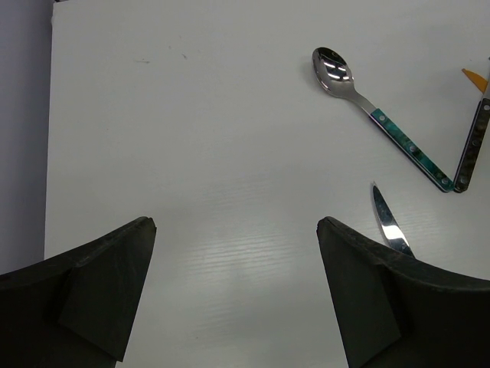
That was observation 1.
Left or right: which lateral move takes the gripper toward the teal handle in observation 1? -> right
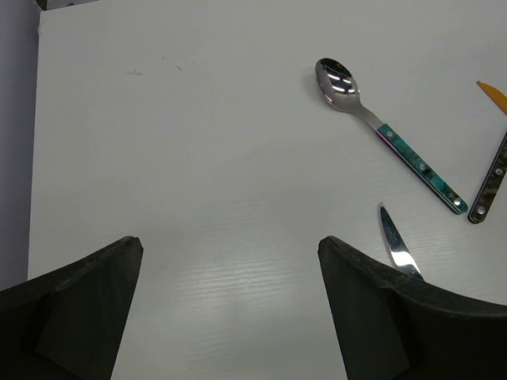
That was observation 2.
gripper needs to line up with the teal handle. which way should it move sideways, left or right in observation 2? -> right
